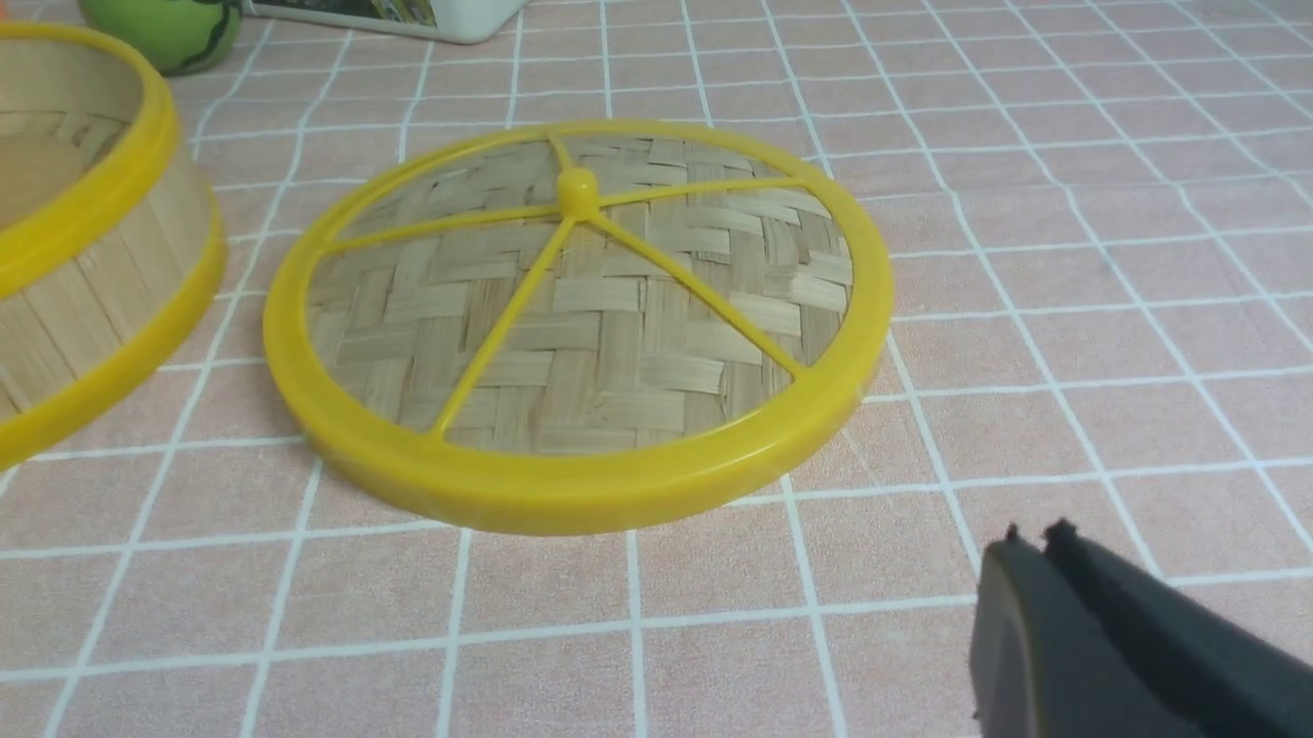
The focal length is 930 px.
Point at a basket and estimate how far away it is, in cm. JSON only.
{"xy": [577, 316], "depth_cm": 29.8}
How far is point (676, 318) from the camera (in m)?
0.299
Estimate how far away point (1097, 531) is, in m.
0.270
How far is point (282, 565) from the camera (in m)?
0.266
